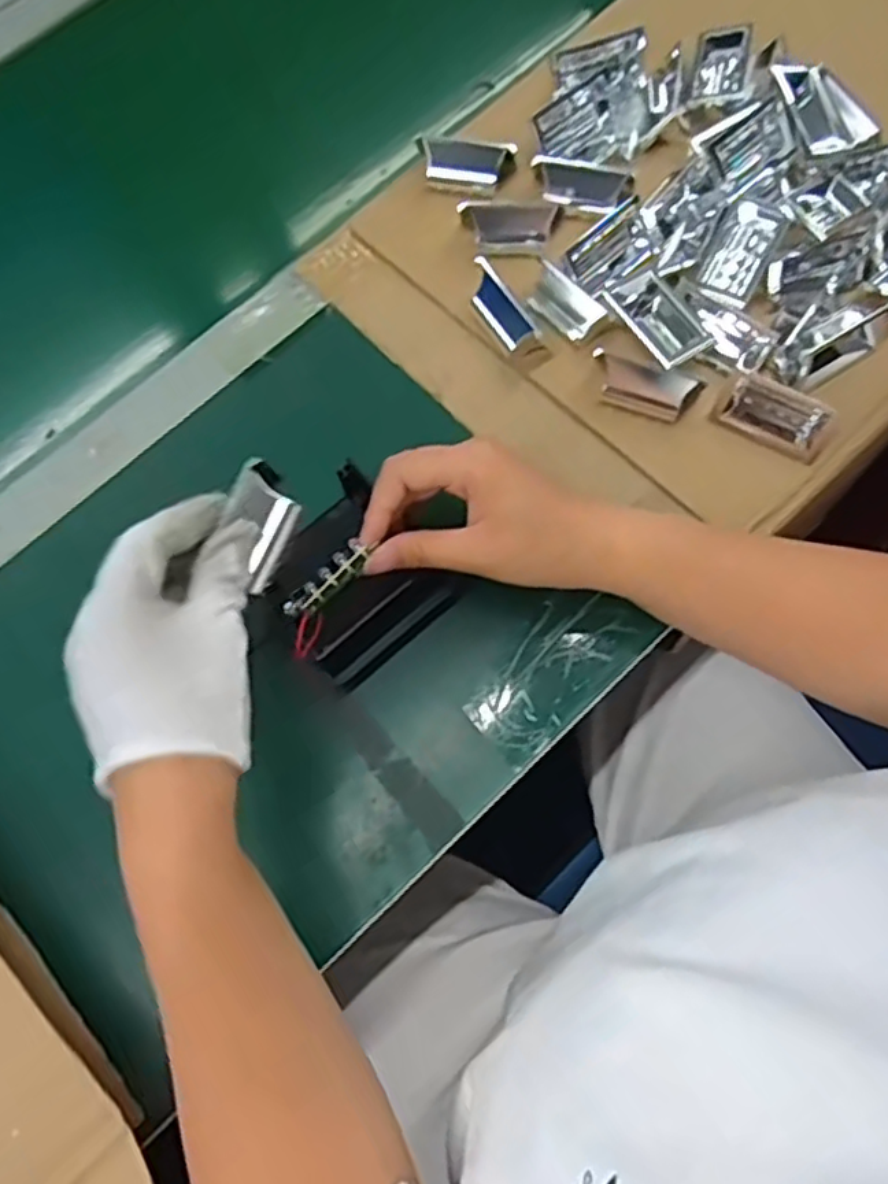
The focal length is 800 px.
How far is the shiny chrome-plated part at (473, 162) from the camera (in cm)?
51.4
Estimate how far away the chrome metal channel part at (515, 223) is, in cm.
49.4
